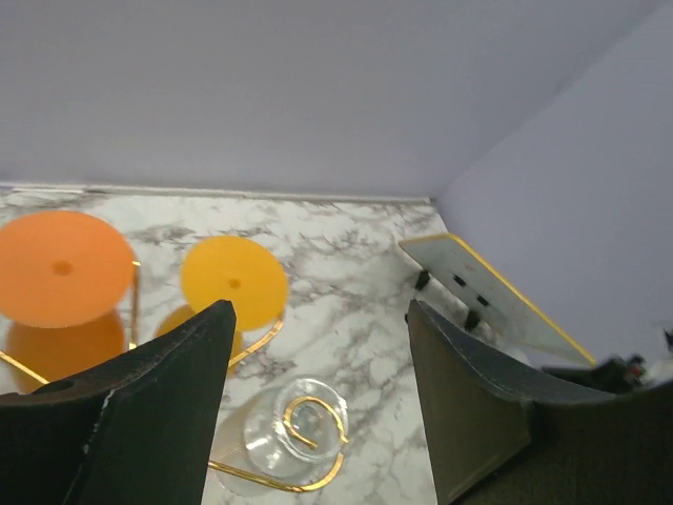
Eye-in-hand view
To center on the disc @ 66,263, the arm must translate left.
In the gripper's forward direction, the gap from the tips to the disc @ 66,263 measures 6.6 cm.
